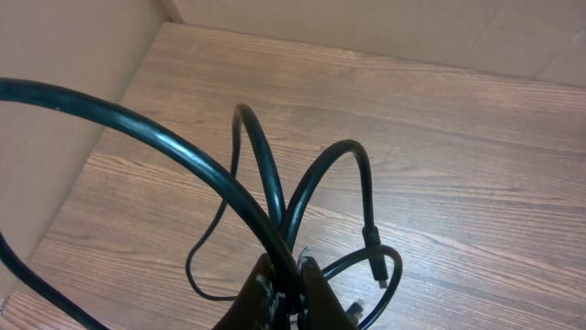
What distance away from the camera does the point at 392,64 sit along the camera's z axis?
66.4 centimetres

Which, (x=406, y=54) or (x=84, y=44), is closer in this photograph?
(x=84, y=44)

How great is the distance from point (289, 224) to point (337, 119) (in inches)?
21.44

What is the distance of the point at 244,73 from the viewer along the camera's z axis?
0.684m

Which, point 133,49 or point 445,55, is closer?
point 445,55

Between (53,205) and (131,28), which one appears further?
(131,28)

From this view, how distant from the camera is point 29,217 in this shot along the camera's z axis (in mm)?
544

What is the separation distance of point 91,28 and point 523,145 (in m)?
0.874

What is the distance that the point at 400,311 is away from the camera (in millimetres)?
477

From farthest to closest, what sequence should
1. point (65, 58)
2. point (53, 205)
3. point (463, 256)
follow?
point (53, 205), point (65, 58), point (463, 256)

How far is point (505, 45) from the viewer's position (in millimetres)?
572

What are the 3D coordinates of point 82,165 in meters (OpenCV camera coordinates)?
(-0.444, 0.002, 0.624)

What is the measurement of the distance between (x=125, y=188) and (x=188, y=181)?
0.427ft

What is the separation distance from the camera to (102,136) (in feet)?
2.120

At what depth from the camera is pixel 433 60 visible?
0.651 m

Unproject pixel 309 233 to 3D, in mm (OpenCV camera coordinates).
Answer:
(29, 123, 535)

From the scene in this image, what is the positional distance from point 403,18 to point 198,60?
0.461 meters

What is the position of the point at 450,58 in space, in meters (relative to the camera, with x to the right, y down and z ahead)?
(0.338, -0.229, 0.635)

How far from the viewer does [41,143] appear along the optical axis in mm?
537

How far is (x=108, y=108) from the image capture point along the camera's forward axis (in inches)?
2.79

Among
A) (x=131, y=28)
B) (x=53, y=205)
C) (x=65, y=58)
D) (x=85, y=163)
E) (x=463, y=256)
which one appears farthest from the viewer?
(x=131, y=28)

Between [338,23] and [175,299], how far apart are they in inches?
24.50
